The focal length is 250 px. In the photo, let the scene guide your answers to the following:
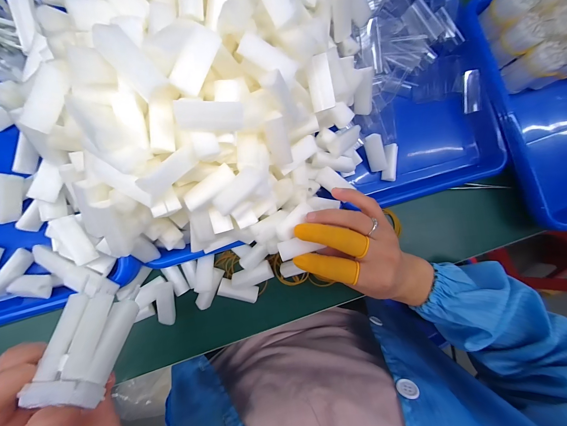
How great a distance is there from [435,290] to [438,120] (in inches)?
9.95

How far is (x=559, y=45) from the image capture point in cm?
30.3

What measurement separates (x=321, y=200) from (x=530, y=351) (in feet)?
0.876

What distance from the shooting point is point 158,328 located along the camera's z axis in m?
0.281

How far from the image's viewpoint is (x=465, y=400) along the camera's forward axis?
0.888ft

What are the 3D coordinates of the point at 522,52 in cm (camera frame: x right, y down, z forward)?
(31.1, -20.8, 32.3)

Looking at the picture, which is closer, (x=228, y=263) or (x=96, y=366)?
(x=96, y=366)

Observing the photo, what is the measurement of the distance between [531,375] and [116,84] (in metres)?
0.457

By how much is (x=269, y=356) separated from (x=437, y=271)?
245 millimetres

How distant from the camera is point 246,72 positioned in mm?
203

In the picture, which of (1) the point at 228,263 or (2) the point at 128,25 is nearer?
(2) the point at 128,25

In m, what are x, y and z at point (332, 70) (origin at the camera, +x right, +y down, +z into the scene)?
(0.047, -0.136, 0.237)

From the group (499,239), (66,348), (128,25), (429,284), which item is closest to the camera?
(66,348)

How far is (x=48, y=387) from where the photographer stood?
127 millimetres

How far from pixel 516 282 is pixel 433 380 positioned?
14.4cm

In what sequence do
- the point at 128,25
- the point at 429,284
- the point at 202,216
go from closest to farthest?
1. the point at 128,25
2. the point at 202,216
3. the point at 429,284

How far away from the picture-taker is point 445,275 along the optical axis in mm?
274

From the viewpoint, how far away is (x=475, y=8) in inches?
13.27

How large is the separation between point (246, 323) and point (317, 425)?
12.4cm

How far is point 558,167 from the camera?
1.526ft

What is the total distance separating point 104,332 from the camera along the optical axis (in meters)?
0.147

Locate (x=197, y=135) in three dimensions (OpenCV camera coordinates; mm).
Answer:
(-62, -55, 178)

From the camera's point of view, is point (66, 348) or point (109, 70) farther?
point (109, 70)
